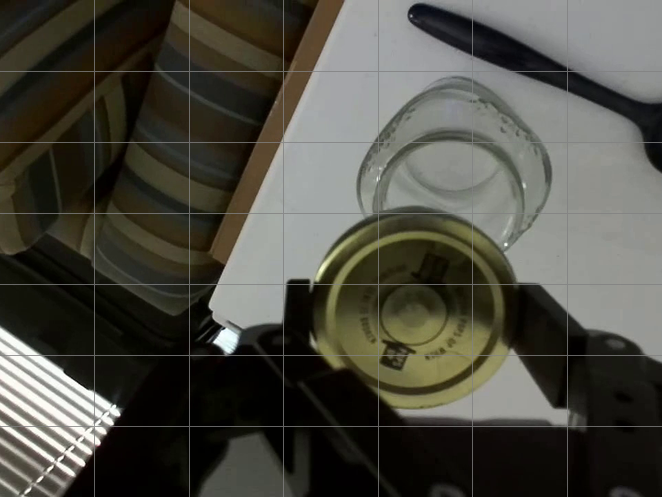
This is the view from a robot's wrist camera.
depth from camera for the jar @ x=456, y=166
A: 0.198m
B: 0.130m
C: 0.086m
A
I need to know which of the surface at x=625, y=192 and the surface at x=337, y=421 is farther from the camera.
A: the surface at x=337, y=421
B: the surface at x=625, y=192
B
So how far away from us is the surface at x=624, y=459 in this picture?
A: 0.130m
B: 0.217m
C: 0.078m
C
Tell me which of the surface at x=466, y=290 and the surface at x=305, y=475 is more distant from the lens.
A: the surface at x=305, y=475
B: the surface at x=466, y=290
B
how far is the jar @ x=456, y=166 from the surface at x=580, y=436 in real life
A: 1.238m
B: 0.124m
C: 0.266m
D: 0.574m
B
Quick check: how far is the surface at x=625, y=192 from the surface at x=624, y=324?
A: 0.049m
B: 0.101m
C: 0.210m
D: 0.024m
B
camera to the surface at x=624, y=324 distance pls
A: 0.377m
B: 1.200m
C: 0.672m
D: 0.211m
A
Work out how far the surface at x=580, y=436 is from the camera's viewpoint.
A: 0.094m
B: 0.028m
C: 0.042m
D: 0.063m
A
